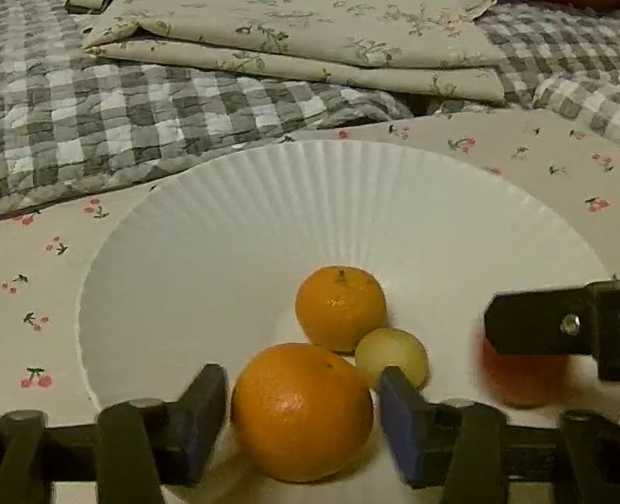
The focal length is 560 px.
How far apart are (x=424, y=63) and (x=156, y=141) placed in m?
0.202

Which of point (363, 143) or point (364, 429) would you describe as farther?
point (363, 143)

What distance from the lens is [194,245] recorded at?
0.795ft

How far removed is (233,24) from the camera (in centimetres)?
35.3

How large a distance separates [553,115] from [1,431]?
15.61 inches

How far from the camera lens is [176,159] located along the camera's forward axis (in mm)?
315

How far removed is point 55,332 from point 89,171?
0.107 meters

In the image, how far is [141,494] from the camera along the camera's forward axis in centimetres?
7.0

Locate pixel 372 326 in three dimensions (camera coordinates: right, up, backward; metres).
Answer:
(0.024, -0.029, -0.216)

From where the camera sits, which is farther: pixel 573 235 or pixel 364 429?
pixel 573 235

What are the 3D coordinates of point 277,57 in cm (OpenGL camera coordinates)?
(-2.2, 13.1, -36.3)

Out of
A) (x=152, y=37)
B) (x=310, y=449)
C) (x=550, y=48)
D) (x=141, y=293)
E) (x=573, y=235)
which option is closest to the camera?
(x=310, y=449)

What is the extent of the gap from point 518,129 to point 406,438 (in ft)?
0.988

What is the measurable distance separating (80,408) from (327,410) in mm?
117

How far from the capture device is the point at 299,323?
0.240 m

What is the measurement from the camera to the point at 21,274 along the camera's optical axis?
25.7 cm

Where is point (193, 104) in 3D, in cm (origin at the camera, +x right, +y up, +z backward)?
(-7.2, 9.1, -33.4)

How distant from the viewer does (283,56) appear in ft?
1.196

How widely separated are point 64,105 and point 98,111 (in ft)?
0.079

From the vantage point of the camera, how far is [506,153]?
341 millimetres

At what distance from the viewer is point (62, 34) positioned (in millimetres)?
396

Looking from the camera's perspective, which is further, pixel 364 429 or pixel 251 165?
pixel 251 165

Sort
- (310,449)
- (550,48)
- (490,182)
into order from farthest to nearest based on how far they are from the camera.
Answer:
(550,48) > (490,182) > (310,449)
